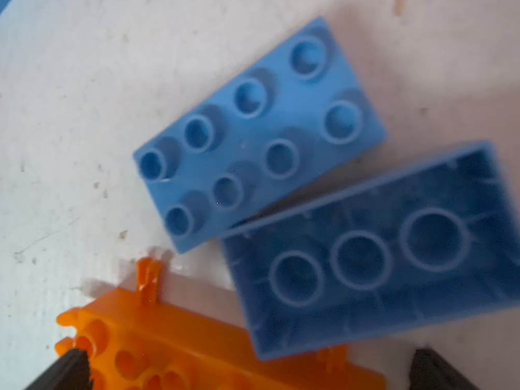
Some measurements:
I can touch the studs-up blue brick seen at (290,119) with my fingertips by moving 0.009 m right, 0.060 m up and 0.022 m forward.
